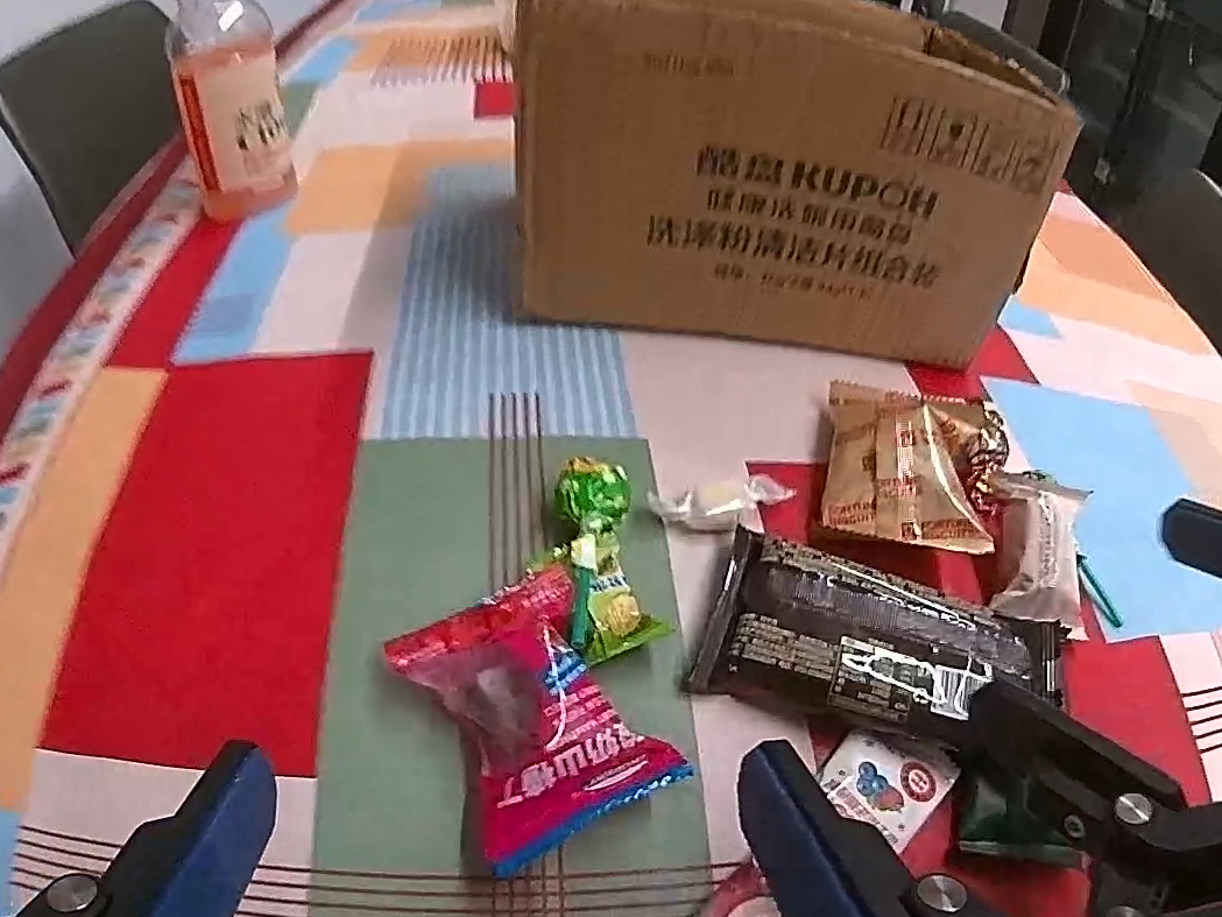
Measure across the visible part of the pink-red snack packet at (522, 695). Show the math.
Actual span ≈ 6.6 cm
Edge pixels: (474, 606), (591, 820)
Apparent span = √((591 - 474)² + (820 - 606)²) = 244 px
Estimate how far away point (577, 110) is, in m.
0.220
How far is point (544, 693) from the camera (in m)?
0.179
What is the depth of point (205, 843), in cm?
8.6
